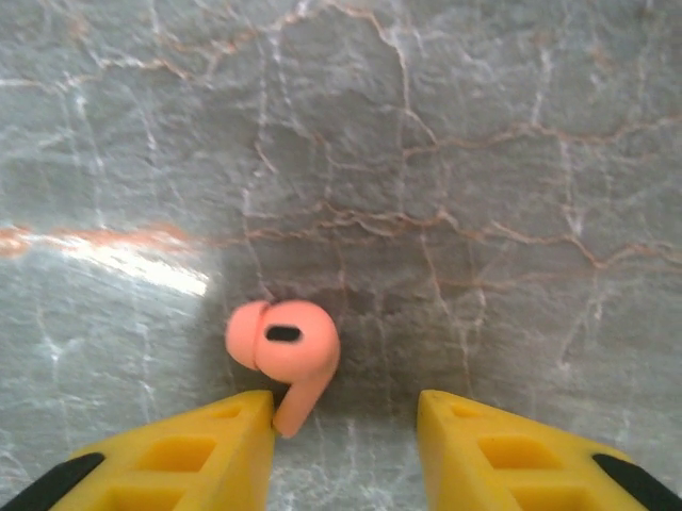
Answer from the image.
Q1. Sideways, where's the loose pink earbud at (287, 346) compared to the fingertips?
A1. Estimate: 0.4 inches to the left.

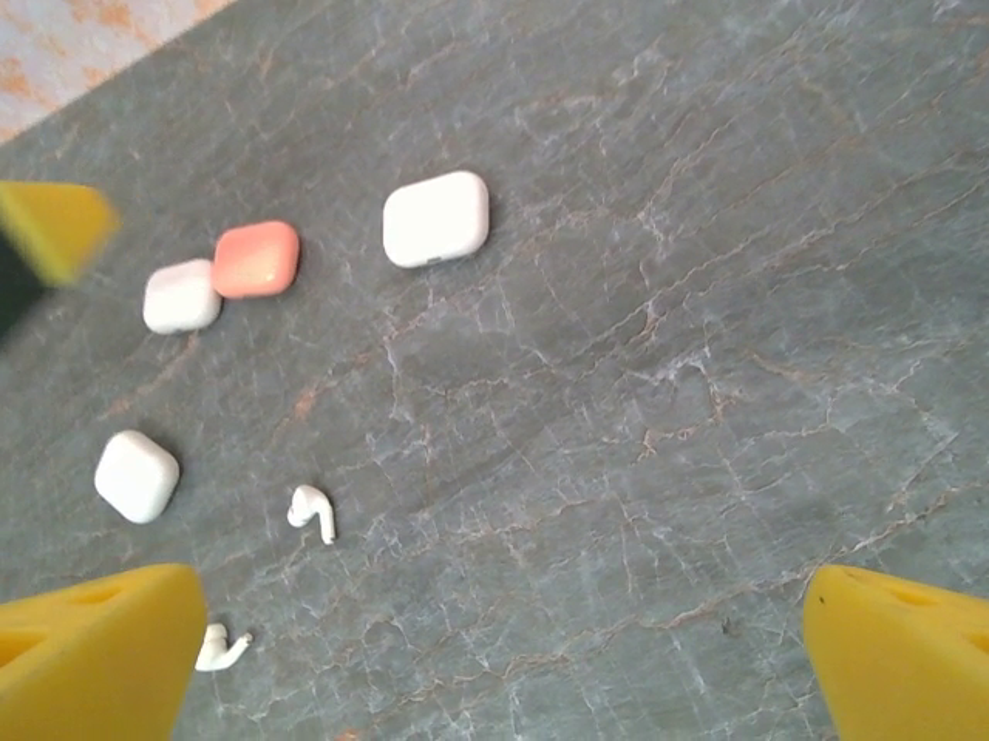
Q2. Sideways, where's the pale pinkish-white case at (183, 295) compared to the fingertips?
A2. Estimate: 7.9 inches to the left.

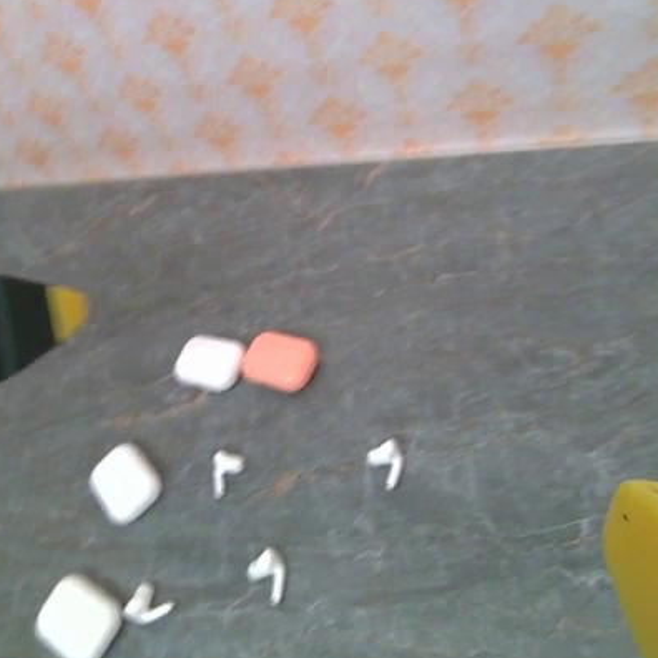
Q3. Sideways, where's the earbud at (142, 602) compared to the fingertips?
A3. Estimate: 3.7 inches to the left.

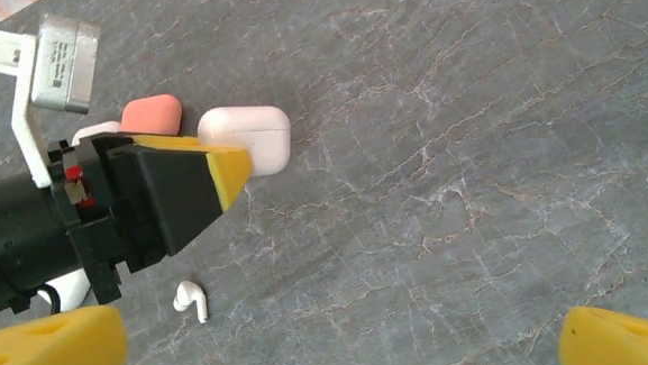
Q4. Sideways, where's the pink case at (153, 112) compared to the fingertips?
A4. Estimate: 6.3 inches to the left.

